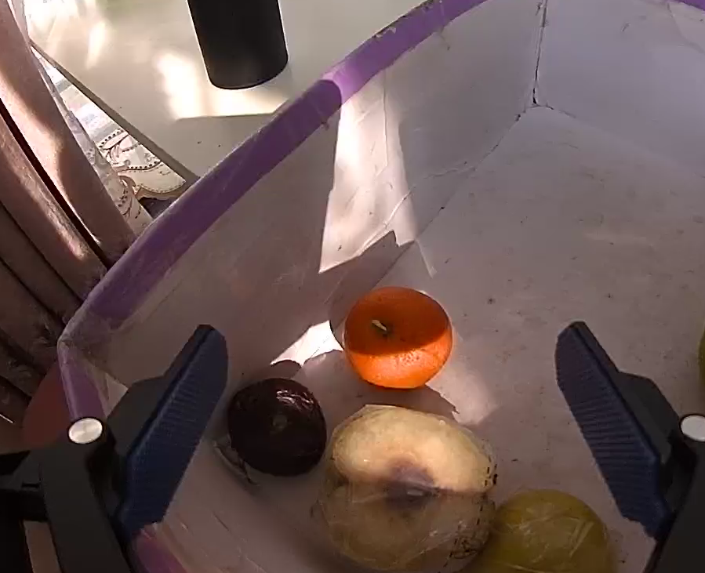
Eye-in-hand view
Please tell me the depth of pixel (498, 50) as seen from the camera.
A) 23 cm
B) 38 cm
A)
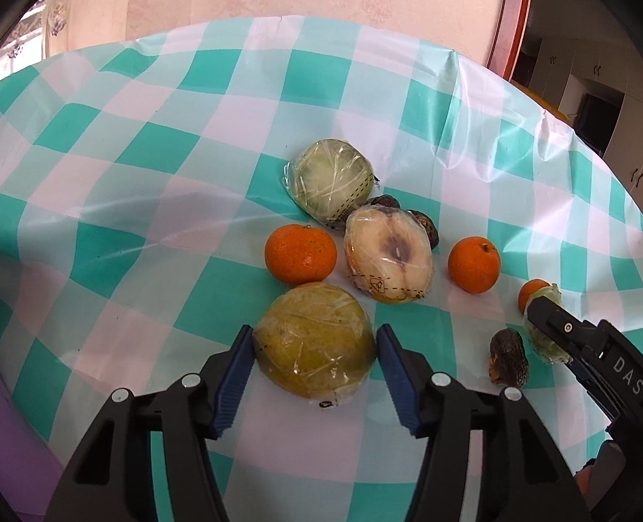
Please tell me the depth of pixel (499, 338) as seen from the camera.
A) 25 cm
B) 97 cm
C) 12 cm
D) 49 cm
C)
